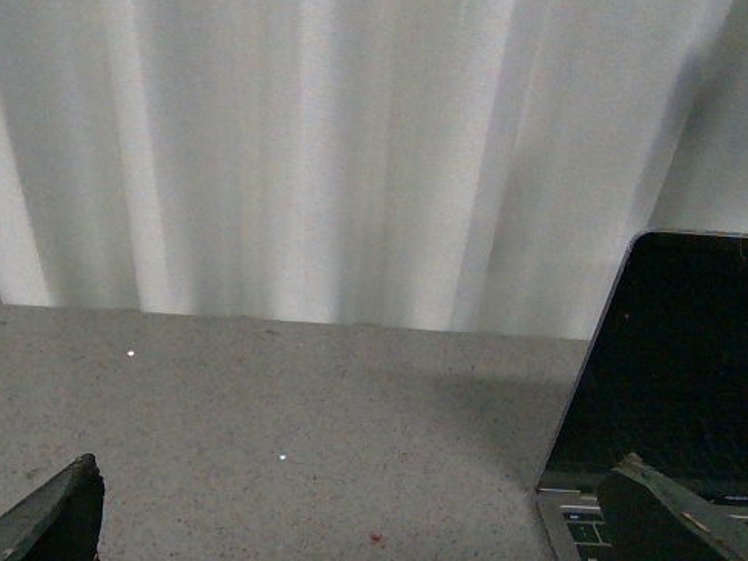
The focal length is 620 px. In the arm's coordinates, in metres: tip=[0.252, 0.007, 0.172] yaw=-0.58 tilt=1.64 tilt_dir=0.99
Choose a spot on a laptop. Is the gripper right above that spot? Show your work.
Laptop: at (682, 386)
Spot straight below the gripper: below the picture
Gap right in the picture: about 0.225 m
Gap up in the picture: about 0.233 m
Picture right, in the arm's axes = (cos(yaw), sin(yaw)) = (cos(-0.58), sin(-0.58)) = (0.836, -0.548)
Picture up, in the arm's axes = (-sin(yaw), cos(yaw)) = (0.548, 0.836)
Move = gap right * picture right + gap up * picture up = 0.225 * (0.836, -0.548) + 0.233 * (0.548, 0.836) = (0.316, 0.071) m
Target = tip + move = (0.252, 0.007) + (0.316, 0.071) = (0.568, 0.078) m
Distance to move = sqrt(0.316^2 + 0.071^2) = 0.324 m
Lined up (within 0.02 m)? 0.324 >= 0.02, so no
